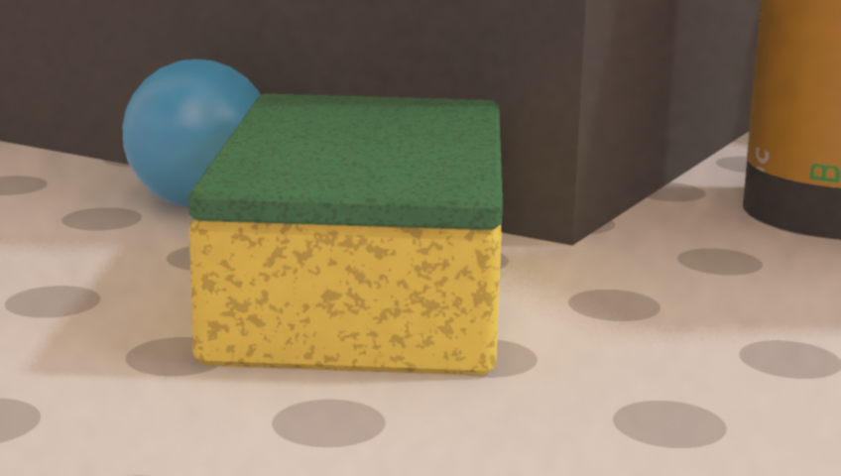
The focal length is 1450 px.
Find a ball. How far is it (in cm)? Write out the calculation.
Location: (182, 124)
Endpoints: (140, 182), (217, 62)
Apparent span = √((217 − 140)² + (182 − 62)²) = 143 px
True span ≈ 4.0 cm
Distance = focal length × true span / apparent span = 1450 × 4.0 / 143 = 40.6 cm
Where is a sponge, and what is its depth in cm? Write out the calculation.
Location: (351, 237)
Endpoints: (189, 229), (500, 238)
Apparent span = √((500 − 189)² + (238 − 229)²) = 311 px
True span ≈ 6.4 cm
Distance = focal length × true span / apparent span = 1450 × 6.4 / 311 = 29.8 cm
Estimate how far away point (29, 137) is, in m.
0.487
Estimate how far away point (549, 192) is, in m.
0.396
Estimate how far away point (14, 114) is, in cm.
48.8
